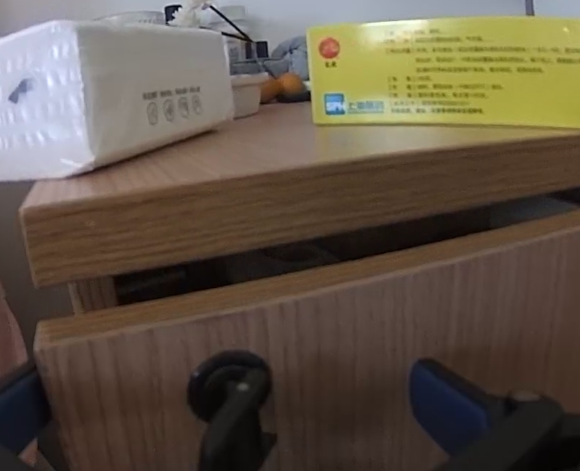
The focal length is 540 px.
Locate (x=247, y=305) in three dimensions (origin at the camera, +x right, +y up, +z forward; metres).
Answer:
(-0.010, -0.016, 0.124)

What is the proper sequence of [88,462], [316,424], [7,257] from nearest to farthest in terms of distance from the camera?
[88,462]
[316,424]
[7,257]

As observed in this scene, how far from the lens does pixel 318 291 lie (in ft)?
0.43

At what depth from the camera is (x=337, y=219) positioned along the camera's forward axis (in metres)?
0.17

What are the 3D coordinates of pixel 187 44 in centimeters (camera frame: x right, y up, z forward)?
(-4.7, 9.0, 23.8)

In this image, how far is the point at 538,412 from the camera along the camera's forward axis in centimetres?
8.8

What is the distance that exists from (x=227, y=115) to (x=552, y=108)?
167 mm

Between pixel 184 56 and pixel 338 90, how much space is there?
78 mm

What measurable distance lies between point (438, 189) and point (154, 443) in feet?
0.42

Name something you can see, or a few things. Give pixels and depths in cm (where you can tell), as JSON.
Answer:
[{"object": "wood-grain nightstand", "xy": [362, 183], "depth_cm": 17.5}, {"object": "key", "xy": [229, 425]}, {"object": "yellow printed box", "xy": [464, 74], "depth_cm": 23.4}]

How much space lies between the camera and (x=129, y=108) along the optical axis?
0.19m

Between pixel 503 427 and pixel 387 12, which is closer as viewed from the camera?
pixel 503 427

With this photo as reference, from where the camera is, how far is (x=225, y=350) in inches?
4.90

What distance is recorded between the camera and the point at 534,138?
199 mm

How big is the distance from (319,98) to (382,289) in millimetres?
156

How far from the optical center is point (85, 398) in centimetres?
11.5

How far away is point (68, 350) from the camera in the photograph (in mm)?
113

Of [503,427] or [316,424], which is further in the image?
[316,424]
